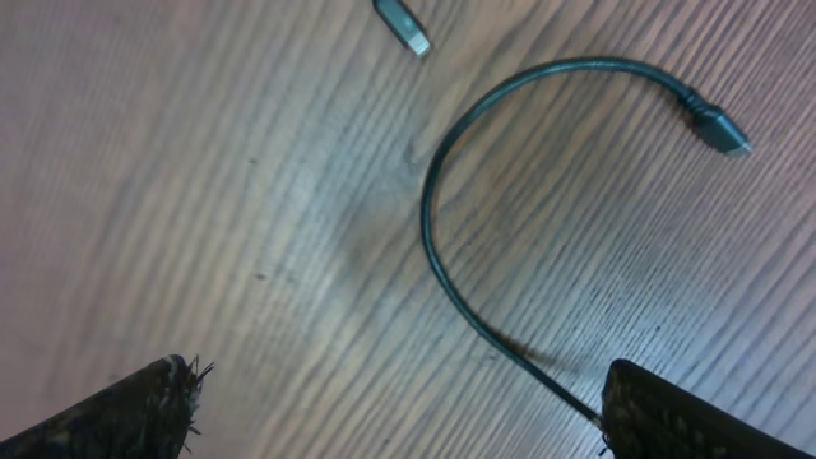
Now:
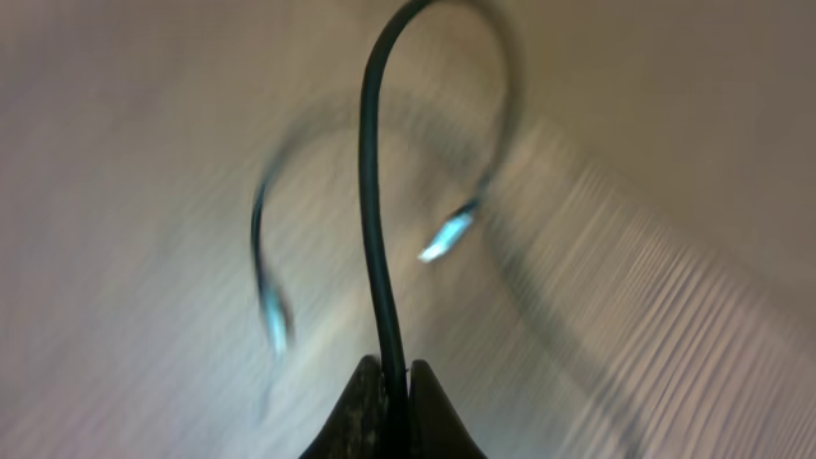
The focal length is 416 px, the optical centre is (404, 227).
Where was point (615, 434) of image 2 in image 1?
out of view
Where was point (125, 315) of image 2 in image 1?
[213, 86]
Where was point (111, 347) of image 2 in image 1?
[210, 128]
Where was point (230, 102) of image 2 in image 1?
out of view
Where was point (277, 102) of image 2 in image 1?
out of view
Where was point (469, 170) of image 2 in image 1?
out of view
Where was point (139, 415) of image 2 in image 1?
[265, 199]
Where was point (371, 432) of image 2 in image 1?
on the gripper
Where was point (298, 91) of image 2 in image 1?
out of view
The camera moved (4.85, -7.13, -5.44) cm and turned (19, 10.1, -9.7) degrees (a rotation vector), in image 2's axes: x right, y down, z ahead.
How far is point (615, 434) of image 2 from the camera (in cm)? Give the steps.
Same point in image 1: out of view, so can't triangulate
Depth by eye ≈ 25.5 cm
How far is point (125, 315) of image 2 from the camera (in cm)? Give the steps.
Same point in image 1: (213, 86)
Lens distortion: small
With the camera's turn undone = (213, 86) rotated by (-19, -10.1, 9.7) degrees = (150, 186)
Disparity in y = 186 - 315 = -129 px
Pixels from centre = 186 - 227 = -41 px
Depth = (focal length × move down - pixels from centre × move ahead) / disparity = (416 × (-7.13) - (-41) × (-5.44)) / (-129) = (-2966.08 - 223.04) / (-129) = -3189.12 / (-129) = 24.7 cm
